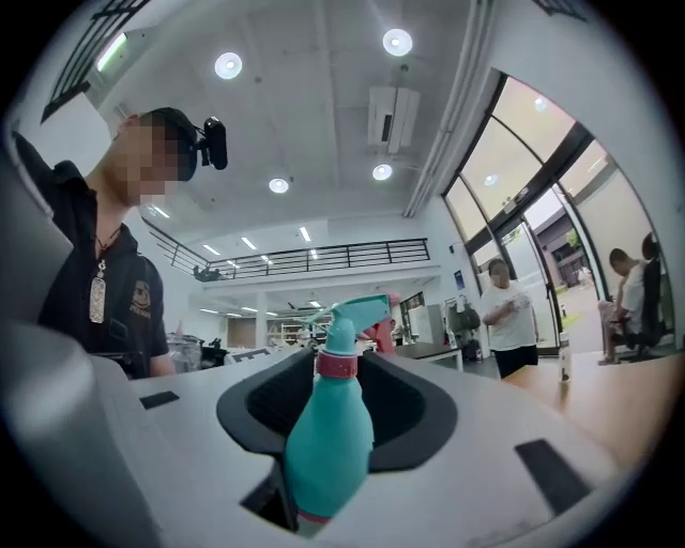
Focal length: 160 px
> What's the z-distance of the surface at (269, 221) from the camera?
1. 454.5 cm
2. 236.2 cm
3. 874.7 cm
1
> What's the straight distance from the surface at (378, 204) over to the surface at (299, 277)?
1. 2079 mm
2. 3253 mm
2
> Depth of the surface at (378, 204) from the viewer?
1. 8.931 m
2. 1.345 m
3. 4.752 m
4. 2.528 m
3
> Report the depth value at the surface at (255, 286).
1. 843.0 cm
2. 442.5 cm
2
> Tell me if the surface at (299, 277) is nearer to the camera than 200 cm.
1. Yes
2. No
2
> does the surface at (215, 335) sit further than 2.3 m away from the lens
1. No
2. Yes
2
